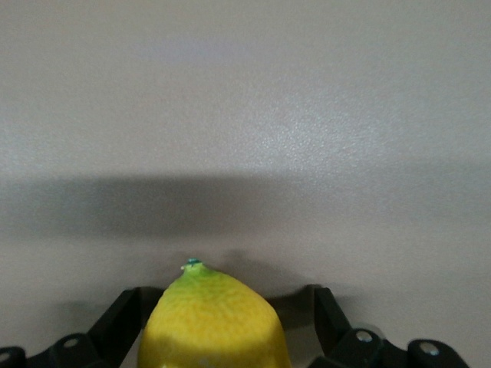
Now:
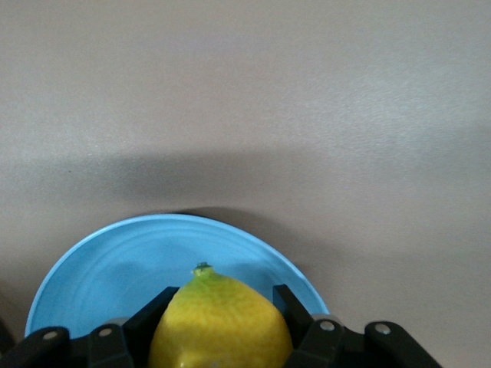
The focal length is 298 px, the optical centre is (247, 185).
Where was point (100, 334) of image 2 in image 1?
on the gripper
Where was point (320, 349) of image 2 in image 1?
on the gripper
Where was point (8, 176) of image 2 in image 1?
out of view
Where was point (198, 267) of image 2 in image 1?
moved
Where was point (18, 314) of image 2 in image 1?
out of view
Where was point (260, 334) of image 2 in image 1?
moved
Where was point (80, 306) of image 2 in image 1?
out of view
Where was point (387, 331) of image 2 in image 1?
on the gripper
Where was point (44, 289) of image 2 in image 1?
out of view
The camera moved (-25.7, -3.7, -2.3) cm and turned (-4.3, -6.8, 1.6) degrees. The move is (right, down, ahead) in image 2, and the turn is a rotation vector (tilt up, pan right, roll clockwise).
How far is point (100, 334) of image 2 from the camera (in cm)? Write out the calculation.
In image 1: it moves with the camera, so can't triangulate
Estimated depth ≈ 10.3 cm
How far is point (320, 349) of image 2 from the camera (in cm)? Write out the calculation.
In image 1: it moves with the camera, so can't triangulate
Estimated depth ≈ 9.6 cm
